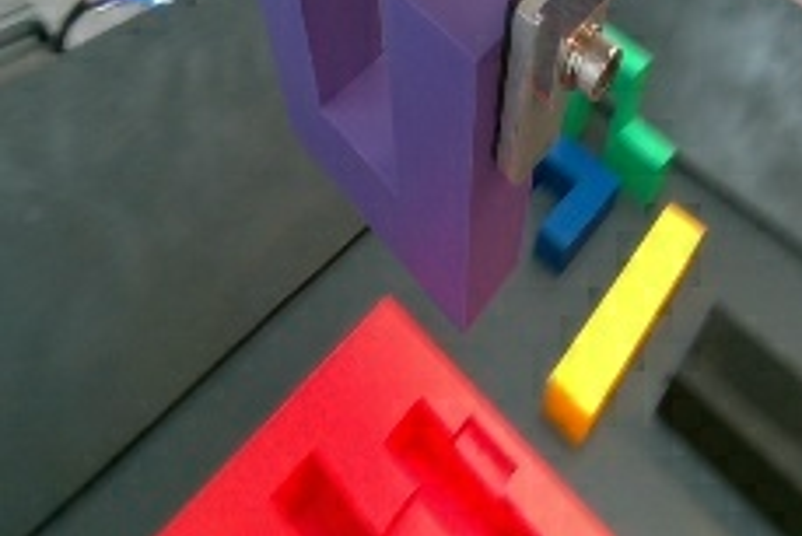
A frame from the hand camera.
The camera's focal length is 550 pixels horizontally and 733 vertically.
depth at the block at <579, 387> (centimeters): 41.0
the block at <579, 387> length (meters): 0.202
